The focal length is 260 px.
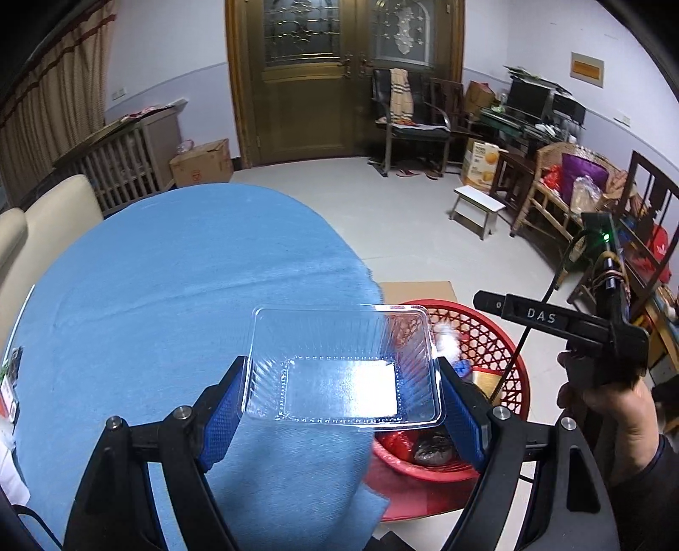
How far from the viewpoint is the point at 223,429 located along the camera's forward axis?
0.075 meters

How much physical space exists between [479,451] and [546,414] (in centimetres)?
107.2

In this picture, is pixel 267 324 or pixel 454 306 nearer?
pixel 267 324

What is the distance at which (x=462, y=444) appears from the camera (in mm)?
72

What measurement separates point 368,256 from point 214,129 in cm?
197.9

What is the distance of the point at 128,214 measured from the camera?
0.502 metres

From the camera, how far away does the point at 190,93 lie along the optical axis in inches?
61.69

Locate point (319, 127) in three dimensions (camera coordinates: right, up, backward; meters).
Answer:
(-0.176, 1.596, -2.178)

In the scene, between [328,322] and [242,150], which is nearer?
[328,322]

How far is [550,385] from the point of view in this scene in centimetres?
75.9

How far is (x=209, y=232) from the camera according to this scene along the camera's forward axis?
403 mm

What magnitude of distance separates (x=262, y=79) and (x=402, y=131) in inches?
53.52

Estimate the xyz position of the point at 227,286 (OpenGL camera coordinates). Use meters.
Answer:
(-0.141, 0.006, -0.312)

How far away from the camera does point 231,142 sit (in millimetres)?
2057

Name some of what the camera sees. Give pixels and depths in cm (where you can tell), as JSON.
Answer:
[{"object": "cream sofa", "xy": [38, 212]}, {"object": "clear plastic tray", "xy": [344, 369]}, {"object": "red mesh basket", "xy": [488, 339]}, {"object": "blue table", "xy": [170, 297], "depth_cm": 30.0}]

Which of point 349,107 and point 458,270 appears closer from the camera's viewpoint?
point 458,270

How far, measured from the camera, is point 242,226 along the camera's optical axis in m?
0.408

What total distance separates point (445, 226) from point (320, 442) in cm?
158.6
